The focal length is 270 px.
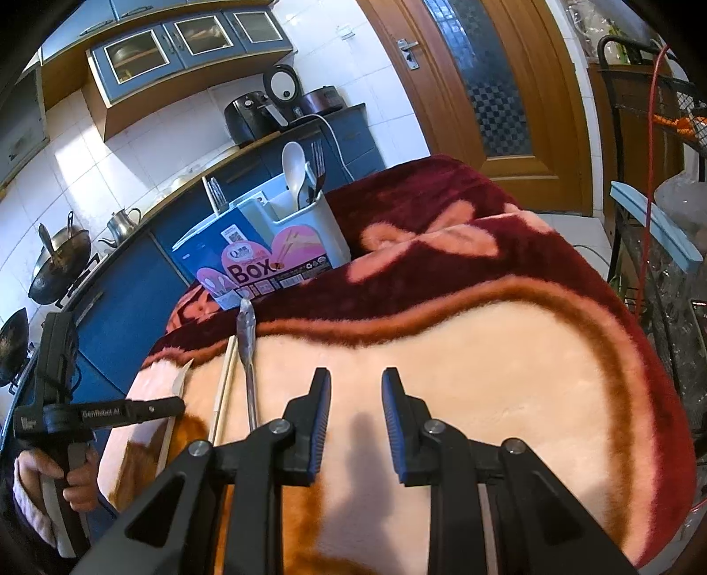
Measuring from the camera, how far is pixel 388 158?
138.6 cm

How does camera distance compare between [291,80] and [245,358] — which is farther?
[291,80]

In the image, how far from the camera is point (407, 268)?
22.5cm

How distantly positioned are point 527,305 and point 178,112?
5.166ft

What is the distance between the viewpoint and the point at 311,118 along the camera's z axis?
1019 millimetres

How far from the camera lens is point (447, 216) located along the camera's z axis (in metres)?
0.28

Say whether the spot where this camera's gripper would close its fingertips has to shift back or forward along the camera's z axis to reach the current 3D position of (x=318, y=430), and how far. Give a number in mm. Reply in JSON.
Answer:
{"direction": "back", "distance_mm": 45}

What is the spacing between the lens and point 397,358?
6.46 inches

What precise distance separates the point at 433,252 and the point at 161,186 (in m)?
1.29

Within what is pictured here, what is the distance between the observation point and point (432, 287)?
19.7 centimetres

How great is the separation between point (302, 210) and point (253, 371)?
155 millimetres

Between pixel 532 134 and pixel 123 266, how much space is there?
163.5 centimetres

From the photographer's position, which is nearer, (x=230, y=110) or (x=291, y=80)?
(x=230, y=110)

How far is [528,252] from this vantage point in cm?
17.6

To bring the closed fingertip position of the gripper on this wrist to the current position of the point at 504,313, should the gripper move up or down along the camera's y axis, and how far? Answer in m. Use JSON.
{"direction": "up", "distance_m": 0.032}

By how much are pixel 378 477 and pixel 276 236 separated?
0.23 m

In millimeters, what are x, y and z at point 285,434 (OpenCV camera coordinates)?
(-21, 38, 74)

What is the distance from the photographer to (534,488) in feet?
0.16

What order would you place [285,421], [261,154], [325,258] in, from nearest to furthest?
1. [285,421]
2. [325,258]
3. [261,154]

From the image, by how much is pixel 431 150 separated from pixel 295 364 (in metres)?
1.39

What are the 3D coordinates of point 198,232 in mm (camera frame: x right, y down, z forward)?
(-161, -77, 240)

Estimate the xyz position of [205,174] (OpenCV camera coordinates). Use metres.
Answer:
(-0.447, -0.400, 0.656)

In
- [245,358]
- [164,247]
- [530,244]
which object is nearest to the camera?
[530,244]

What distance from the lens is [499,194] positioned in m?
0.27

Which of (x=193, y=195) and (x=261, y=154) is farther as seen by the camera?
(x=261, y=154)

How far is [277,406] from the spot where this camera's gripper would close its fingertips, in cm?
7.8

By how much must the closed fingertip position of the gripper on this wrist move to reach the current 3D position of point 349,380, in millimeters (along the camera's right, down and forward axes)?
(-4, 10, 37)
